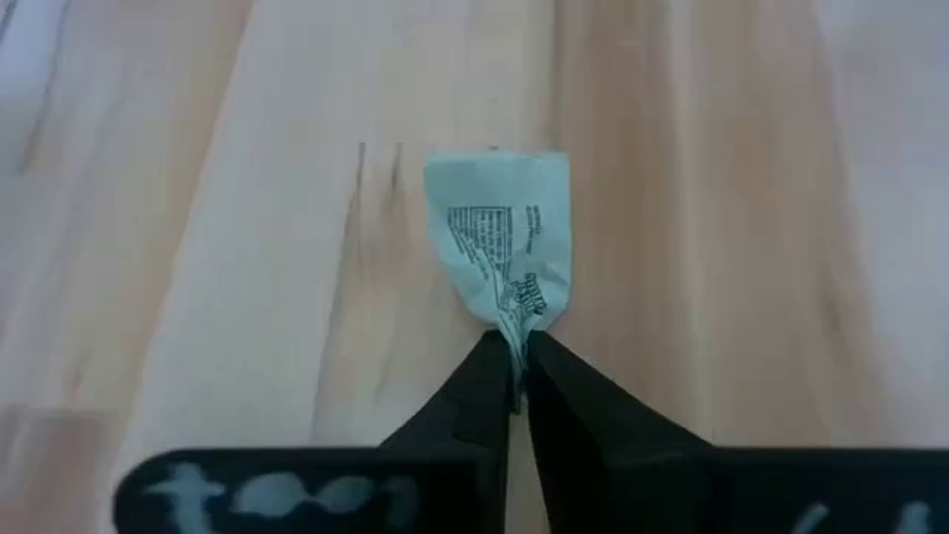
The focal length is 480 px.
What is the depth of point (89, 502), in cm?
10.3
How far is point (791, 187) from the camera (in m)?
0.126
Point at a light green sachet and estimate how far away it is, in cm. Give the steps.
Location: (498, 192)
Opposite edges: (450, 277), (570, 274)
Size in the image = sqrt((570 - 450)^2 + (277 - 274)^2) = 120 px
True size: about 2.8 cm
Depth = focal length * true size / size in the image = 480 * 2.8 / 120 = 11.2 cm
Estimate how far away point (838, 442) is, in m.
0.104
